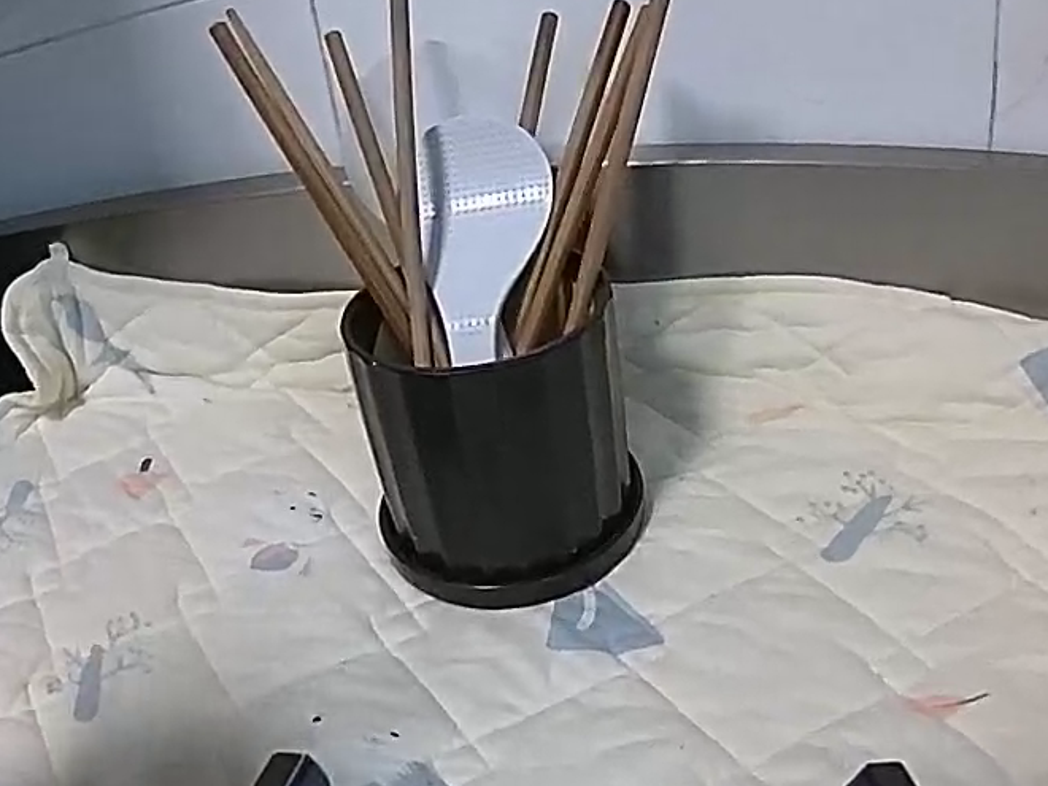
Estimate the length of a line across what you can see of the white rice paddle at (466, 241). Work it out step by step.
Physical span ≈ 4.6 cm
Edges: (425, 240), (539, 244)
Span in pixels = √((539 - 425)² + (244 - 240)²) = 114 px
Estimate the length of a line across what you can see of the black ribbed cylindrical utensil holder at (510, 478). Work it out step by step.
Physical span ≈ 9.4 cm
Edges: (376, 462), (624, 420)
Span in pixels = √((624 - 376)² + (462 - 420)²) = 252 px
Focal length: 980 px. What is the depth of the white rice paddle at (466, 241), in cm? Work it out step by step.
Distance = focal length · physical span / span in pixels = 980 · 4.6 / 114 = 39.5 cm
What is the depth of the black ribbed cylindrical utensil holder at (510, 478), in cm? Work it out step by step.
Distance = focal length · physical span / span in pixels = 980 · 9.4 / 252 = 36.6 cm
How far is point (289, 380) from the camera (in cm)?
52.4
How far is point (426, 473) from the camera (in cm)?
35.1
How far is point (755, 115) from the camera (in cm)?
43.6
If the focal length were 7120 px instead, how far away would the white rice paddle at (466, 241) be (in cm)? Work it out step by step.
Distance = focal length · physical span / span in pixels = 7120 · 4.6 / 114 = 287.3 cm
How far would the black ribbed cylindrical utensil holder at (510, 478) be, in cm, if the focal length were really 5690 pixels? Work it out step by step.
Distance = focal length · physical span / span in pixels = 5690 · 9.4 / 252 = 212.2 cm
